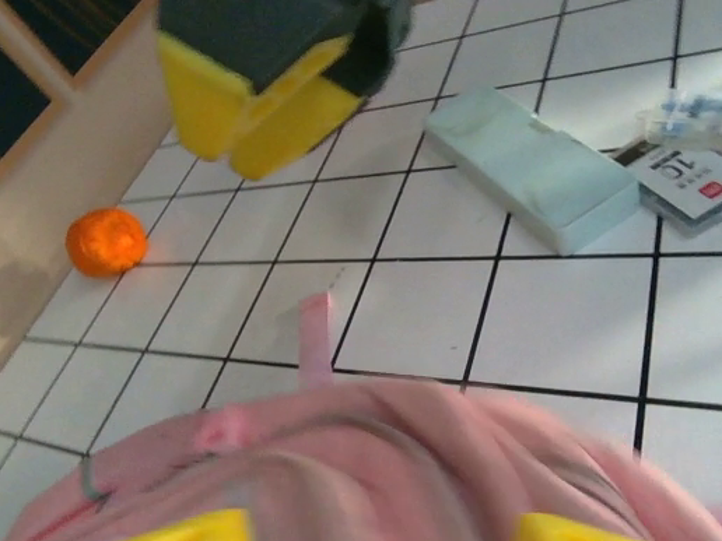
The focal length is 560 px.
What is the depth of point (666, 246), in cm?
33.8
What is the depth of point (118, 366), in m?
0.495
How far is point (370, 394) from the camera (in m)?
0.296
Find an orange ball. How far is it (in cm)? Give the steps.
Position in the image: (105, 241)
Opposite edges: (67, 251), (143, 233)
Span in pixels = √((143 − 67)² + (251 − 233)²) = 78 px
Actual span ≈ 7.5 cm
Depth = focal length × actual span ÷ span in pixels = 560 × 7.5 ÷ 78 = 53.8 cm
